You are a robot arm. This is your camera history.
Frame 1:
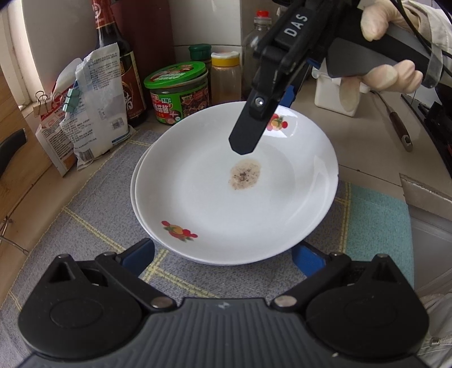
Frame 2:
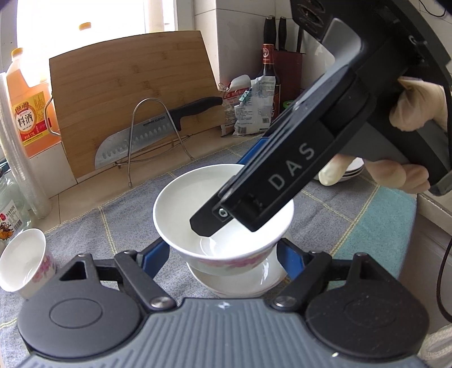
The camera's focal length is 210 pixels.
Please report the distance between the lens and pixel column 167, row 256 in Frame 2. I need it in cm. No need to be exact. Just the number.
13

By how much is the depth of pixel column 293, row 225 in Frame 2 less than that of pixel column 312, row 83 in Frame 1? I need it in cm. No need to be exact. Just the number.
16

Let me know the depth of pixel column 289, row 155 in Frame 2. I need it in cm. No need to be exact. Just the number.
6

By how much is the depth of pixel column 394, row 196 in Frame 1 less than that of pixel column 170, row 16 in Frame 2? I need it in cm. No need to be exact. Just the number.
23

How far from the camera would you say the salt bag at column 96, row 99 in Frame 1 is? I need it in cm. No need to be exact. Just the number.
24

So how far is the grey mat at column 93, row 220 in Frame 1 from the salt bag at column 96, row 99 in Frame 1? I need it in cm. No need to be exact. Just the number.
17

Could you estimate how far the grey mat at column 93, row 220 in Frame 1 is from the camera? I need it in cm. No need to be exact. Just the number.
21

